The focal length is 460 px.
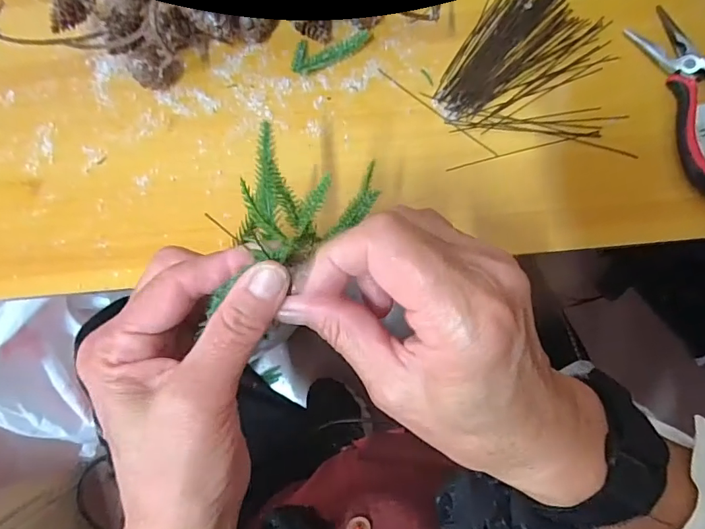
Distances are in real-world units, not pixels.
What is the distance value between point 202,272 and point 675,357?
0.804 meters

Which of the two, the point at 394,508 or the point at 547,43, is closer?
the point at 394,508

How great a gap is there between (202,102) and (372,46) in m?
0.123

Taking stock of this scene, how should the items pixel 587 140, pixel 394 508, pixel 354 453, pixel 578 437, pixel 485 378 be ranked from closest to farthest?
pixel 485 378 < pixel 578 437 < pixel 394 508 < pixel 587 140 < pixel 354 453

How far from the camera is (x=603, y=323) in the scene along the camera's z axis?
2.491 ft

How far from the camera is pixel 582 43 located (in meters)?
0.308

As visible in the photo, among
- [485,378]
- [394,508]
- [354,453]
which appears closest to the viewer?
[485,378]

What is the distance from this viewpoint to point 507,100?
30.7 cm

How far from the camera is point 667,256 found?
0.739m

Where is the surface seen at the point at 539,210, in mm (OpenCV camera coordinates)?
(121, -35, 301)

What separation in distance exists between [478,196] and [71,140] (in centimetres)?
28.4

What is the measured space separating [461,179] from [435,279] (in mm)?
180

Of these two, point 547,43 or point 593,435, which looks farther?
point 547,43

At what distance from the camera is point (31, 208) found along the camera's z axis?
324 millimetres

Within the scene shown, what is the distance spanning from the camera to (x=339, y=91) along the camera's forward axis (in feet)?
1.043

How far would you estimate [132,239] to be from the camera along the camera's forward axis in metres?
0.320

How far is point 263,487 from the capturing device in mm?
437

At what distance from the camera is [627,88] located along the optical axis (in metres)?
0.305

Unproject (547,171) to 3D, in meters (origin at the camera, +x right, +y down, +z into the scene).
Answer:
(0.126, -0.061, 0.302)

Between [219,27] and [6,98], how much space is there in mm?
170

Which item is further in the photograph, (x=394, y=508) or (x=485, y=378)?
(x=394, y=508)

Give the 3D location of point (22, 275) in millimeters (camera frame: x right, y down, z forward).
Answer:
(-229, 8, 323)

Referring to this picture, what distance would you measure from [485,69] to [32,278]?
34.3 centimetres
